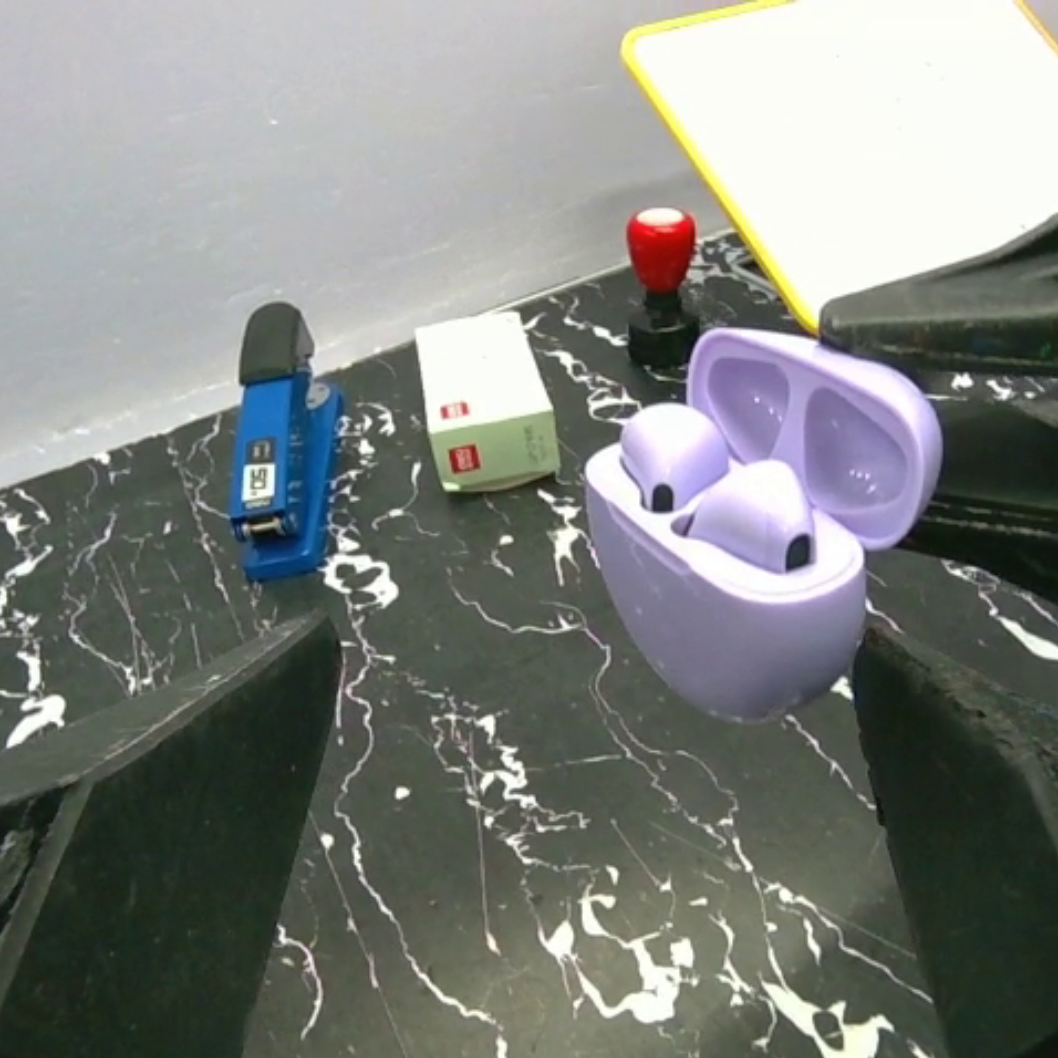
depth reading for the blue stapler: 0.37 meters.
distance from the lilac charging case at (747,640) to the small white box at (492,430): 0.29 meters.
gripper opening for the small white box: 0.05 meters.
